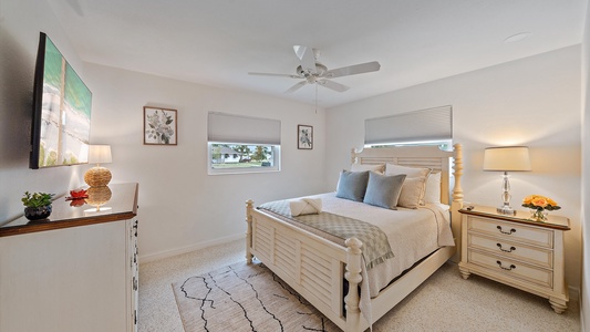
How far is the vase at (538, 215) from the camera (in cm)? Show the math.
Edge pixels: (530, 213), (549, 214)
Physical size ≈ 17.4 cm
Size in the image = √((549 − 530)² + (214 − 213)²) = 19 px
Focal length ≈ 220 px
Distance from the camera = focal length × physical size ÷ size in the image = 220 × 17.4 ÷ 19 = 201.5 cm
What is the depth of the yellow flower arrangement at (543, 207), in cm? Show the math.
Edge pixels: (525, 196), (546, 220)
Physical size ≈ 28.7 cm
Size in the image = √((546 − 525)² + (220 − 196)²) = 32 px
Distance from the camera = focal length × physical size ÷ size in the image = 220 × 28.7 ÷ 32 = 197.3 cm
